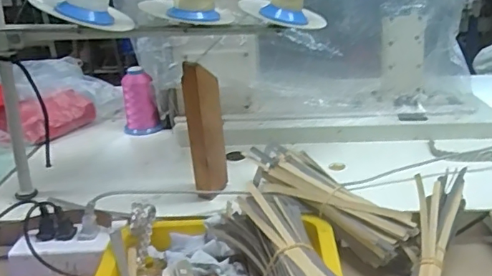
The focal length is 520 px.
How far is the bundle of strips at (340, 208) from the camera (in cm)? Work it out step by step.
Edges: (250, 155), (417, 249)
Physical size ≈ 23.5 cm
Size in the image = √((417 - 250)² + (249 - 155)²) = 192 px
Distance from the camera = focal length × physical size / size in the image = 520 × 23.5 / 192 = 63.6 cm
